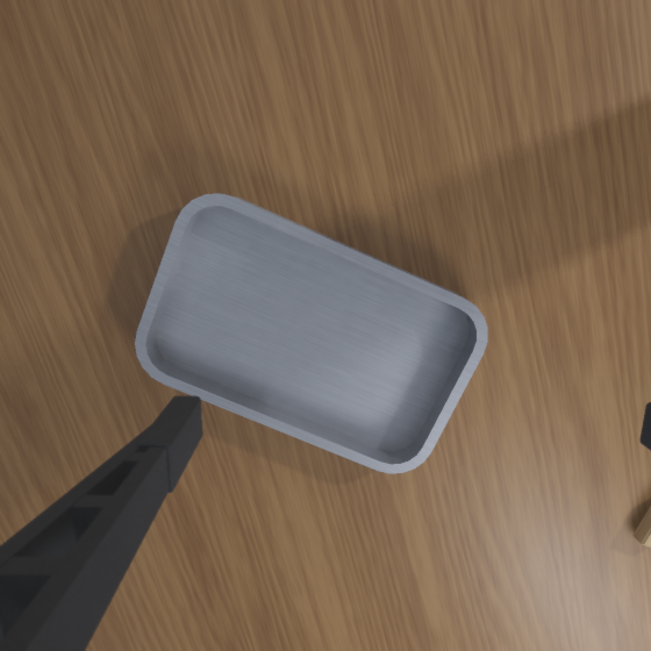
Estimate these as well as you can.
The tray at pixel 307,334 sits 34.2 centimetres from the camera.
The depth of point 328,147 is 31.7 centimetres.
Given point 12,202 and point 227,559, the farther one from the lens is point 227,559.
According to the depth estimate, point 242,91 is 31.0 centimetres from the camera.
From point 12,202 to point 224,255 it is 14.7 centimetres.
